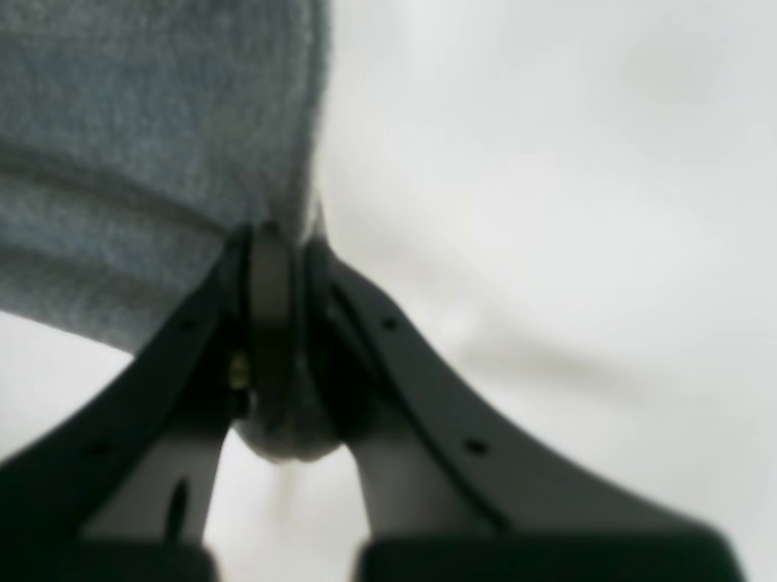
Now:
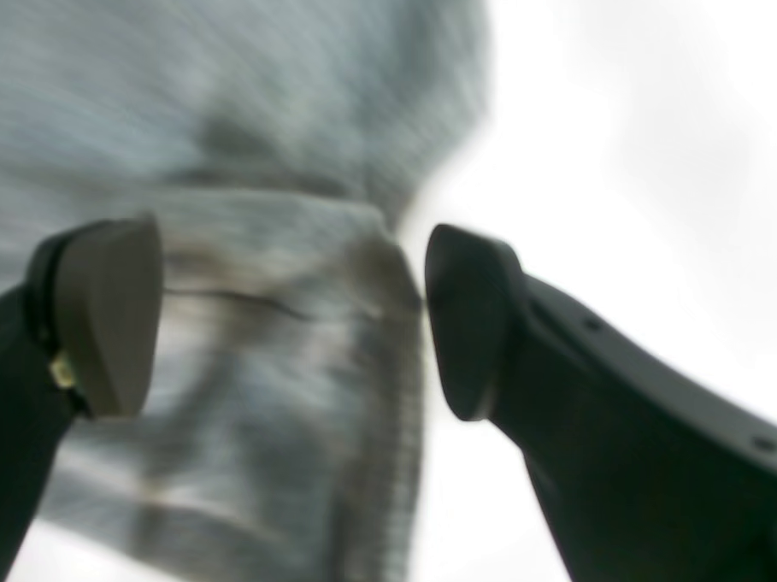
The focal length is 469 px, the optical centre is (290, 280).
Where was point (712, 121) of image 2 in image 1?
out of view
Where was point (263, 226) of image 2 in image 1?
out of view
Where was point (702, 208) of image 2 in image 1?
out of view
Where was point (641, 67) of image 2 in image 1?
out of view
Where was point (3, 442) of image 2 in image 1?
on the gripper
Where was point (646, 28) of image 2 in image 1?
out of view
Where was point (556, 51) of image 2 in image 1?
out of view
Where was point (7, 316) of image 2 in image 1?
on the gripper
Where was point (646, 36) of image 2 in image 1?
out of view
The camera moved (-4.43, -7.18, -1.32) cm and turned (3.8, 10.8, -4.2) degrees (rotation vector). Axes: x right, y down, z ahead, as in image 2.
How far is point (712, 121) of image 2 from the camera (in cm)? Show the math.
Same point in image 1: out of view, so can't triangulate
Depth ≈ 11.8 cm
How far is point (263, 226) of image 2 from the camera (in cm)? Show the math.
Same point in image 1: out of view, so can't triangulate
Depth ≈ 11.3 cm
